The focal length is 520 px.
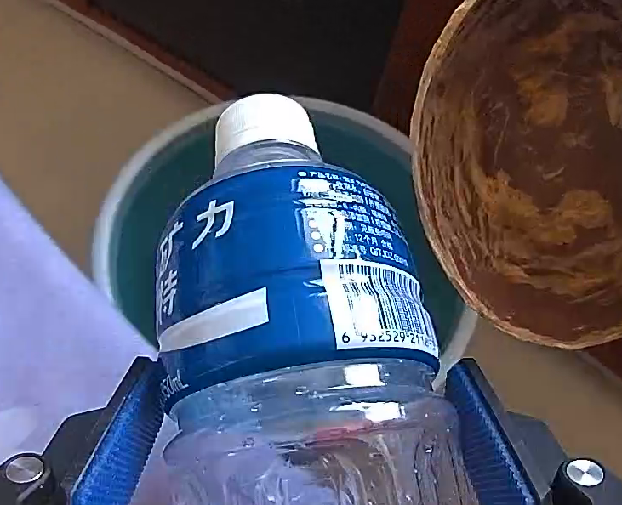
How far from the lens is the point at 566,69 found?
5.05 inches

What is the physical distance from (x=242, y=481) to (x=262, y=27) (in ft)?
2.144

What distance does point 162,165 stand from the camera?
0.321 meters

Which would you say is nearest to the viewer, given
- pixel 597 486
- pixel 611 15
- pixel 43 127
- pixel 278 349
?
pixel 597 486

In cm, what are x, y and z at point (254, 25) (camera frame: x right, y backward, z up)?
(-7.4, -64.8, 30.3)

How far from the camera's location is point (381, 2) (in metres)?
0.502

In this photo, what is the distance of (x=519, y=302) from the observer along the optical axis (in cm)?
13.0

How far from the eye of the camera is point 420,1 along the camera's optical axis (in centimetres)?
46.7

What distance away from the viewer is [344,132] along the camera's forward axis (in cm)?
36.4

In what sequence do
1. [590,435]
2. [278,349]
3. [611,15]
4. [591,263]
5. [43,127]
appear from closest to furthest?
[278,349], [611,15], [591,263], [590,435], [43,127]

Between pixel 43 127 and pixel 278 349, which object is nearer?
pixel 278 349

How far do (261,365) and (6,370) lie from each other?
16.2 centimetres

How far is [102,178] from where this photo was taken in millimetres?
799

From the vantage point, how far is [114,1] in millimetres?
809

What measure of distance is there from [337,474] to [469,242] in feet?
0.227

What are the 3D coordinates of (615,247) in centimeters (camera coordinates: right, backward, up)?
(8.9, -13.4, 0.1)

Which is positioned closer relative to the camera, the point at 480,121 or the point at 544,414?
the point at 480,121

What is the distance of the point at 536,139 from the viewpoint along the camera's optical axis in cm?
13.5

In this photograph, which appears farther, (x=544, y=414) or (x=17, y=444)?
(x=544, y=414)

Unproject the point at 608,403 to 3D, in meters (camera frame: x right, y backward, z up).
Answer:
(0.476, -0.715, -0.244)

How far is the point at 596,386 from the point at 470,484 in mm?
780

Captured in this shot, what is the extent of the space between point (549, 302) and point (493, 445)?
0.062 meters
